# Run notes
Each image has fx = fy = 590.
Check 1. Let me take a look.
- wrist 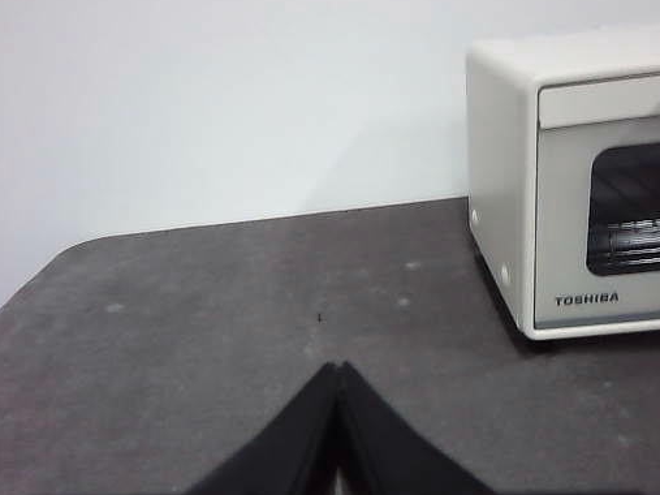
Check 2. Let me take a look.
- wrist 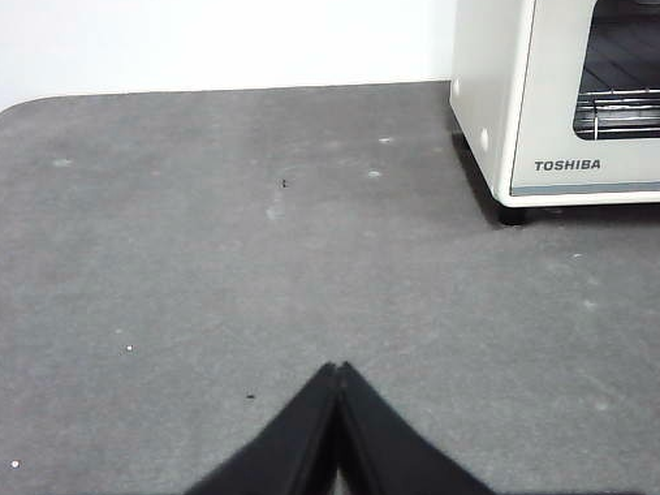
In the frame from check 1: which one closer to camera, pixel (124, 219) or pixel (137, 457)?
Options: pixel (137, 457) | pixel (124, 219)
pixel (137, 457)
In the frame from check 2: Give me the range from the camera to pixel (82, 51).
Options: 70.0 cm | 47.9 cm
70.0 cm
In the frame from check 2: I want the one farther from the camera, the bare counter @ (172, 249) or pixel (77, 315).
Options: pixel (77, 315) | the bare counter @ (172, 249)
the bare counter @ (172, 249)
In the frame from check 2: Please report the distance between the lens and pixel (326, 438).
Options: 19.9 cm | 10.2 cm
10.2 cm
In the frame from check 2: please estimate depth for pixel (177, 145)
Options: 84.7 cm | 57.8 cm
57.8 cm
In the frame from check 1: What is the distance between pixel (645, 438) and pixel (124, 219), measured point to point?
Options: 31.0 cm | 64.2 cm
64.2 cm
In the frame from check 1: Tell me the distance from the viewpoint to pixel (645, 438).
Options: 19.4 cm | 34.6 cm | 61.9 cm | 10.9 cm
34.6 cm
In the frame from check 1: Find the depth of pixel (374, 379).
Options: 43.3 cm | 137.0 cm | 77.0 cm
43.3 cm
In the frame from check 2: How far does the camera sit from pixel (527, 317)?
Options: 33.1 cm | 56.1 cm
33.1 cm
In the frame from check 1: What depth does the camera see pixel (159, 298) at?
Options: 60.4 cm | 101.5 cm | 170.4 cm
60.4 cm
